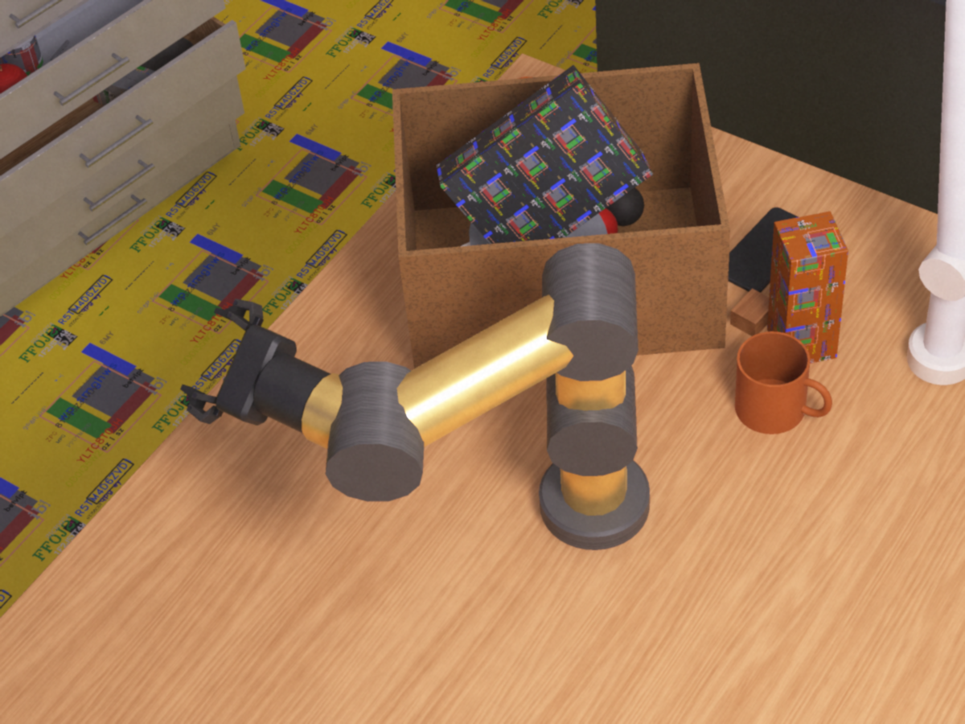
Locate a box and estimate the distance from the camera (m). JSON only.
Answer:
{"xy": [808, 282], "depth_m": 2.425}

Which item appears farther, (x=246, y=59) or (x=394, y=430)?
(x=246, y=59)

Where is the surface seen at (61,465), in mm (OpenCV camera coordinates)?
(-776, 190, 3689)

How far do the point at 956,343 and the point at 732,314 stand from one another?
28.6 centimetres

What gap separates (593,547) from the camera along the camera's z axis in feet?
7.79

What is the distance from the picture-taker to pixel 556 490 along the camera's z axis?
7.876 feet

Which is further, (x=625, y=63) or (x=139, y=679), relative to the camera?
(x=625, y=63)

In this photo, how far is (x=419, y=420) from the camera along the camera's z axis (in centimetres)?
208.3

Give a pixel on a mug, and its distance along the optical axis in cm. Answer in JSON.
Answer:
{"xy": [775, 384], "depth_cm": 252.3}

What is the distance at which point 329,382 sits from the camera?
2.11 metres

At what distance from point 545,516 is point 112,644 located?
1.740 feet

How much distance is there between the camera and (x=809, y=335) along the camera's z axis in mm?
2501

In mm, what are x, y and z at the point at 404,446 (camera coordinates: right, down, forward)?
(-80, 86, 2052)

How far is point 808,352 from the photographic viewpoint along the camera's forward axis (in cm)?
243.8

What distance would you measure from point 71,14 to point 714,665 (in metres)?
2.13

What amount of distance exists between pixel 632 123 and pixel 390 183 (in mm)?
1499

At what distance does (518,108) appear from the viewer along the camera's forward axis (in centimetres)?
245.0

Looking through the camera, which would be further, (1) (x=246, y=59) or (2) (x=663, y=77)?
(1) (x=246, y=59)

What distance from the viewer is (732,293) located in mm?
2632
